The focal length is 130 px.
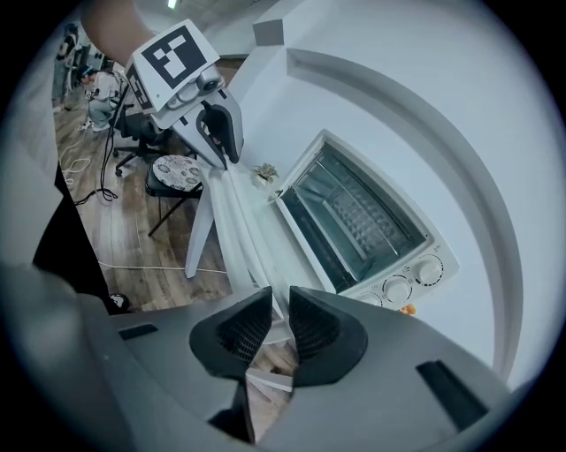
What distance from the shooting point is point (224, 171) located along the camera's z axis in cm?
19.4

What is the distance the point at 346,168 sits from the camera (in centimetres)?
33.0

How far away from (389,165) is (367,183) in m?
0.434

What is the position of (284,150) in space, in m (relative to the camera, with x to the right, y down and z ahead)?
(0.009, -0.491, 0.828)

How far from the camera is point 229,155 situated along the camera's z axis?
19.7cm

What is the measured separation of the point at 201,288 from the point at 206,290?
3.9cm

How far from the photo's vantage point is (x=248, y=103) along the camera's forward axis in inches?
29.90

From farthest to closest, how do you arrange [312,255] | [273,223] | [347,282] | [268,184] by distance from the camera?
[268,184], [273,223], [312,255], [347,282]

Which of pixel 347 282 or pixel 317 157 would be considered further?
pixel 317 157

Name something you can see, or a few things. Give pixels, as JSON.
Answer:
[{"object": "toaster oven", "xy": [354, 221]}]

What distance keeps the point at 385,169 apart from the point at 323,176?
427mm

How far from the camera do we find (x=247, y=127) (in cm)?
91.3

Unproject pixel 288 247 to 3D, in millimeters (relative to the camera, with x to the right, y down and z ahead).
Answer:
(15, 63, 353)

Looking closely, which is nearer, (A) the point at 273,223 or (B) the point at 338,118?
(A) the point at 273,223

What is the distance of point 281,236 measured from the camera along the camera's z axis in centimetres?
36.8

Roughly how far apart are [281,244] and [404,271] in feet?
0.900

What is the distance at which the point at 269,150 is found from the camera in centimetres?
89.4

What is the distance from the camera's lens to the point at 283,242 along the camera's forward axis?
0.356 meters
